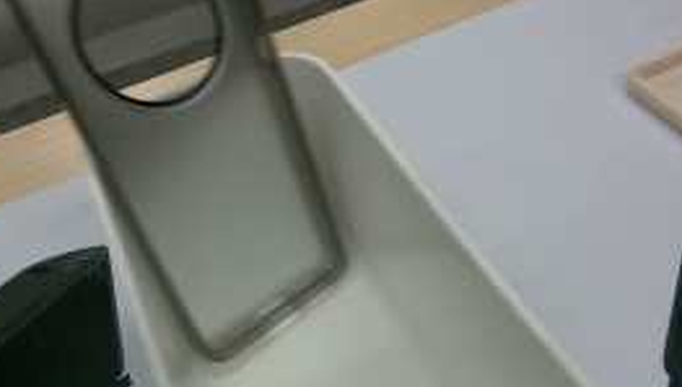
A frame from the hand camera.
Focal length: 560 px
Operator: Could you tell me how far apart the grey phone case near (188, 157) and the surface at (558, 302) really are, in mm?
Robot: 175 mm
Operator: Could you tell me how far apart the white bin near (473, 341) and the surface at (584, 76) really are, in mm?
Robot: 243 mm
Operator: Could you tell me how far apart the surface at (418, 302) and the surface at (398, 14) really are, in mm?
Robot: 308 mm
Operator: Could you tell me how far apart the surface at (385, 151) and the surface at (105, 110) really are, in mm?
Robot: 96 mm
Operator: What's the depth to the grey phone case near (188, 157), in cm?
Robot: 21 cm from the camera.
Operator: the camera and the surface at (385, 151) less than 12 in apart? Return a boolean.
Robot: True
